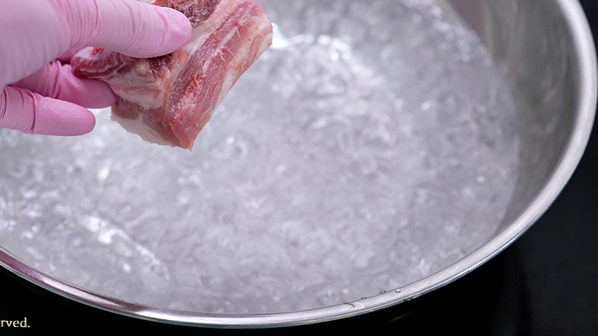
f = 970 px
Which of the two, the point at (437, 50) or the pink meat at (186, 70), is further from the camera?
The point at (437, 50)
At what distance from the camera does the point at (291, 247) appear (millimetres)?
440 mm
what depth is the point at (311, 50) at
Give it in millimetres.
531 mm
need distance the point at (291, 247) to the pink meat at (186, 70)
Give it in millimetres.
99 mm
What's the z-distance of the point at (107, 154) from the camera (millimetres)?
482 mm
